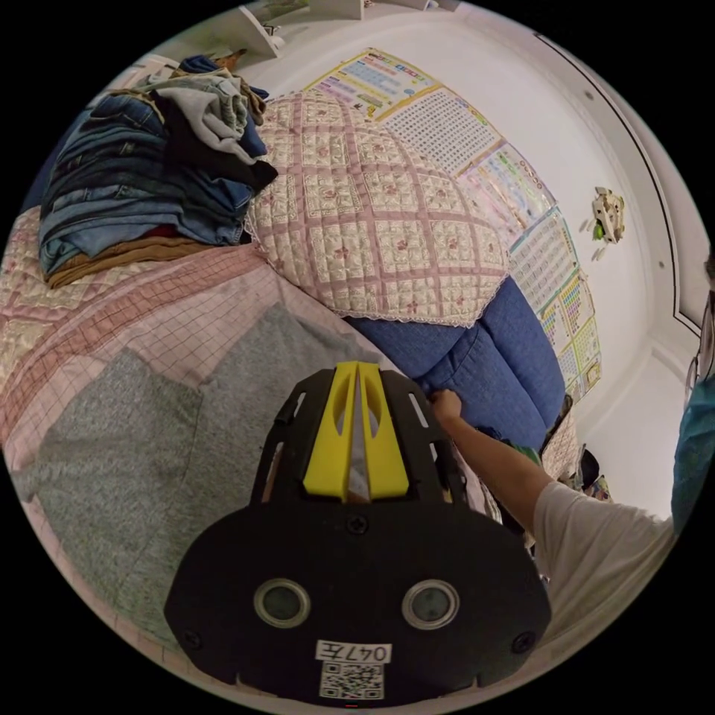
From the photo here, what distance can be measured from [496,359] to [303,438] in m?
1.378

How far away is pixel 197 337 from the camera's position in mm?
349

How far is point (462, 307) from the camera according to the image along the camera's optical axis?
0.956 m

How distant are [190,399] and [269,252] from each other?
2.338 ft

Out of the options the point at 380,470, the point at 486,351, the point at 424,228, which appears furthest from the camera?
the point at 486,351

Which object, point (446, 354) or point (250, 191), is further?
point (446, 354)

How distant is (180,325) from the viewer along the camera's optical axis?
328 mm

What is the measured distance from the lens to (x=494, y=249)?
0.913m

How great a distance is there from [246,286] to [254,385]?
38.0 cm

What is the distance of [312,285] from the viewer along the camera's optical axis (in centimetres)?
82.4

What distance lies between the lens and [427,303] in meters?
0.896

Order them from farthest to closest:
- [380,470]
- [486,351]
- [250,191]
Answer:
[486,351] → [250,191] → [380,470]

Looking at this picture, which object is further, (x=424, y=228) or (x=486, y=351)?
(x=486, y=351)

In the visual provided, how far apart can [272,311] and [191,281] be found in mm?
253

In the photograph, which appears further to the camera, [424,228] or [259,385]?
[424,228]

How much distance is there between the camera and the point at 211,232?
1.737 ft

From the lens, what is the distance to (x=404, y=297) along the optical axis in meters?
0.865

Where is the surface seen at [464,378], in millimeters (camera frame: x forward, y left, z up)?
(1108, -582, -75)

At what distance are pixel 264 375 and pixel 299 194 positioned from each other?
0.753 metres

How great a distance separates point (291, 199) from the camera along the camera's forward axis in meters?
0.661

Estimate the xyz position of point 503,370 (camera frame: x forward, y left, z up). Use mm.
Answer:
(1178, -921, -33)

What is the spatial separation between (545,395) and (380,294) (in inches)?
64.12

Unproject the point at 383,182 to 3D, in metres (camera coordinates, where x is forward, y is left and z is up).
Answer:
(0.712, -0.094, 0.807)
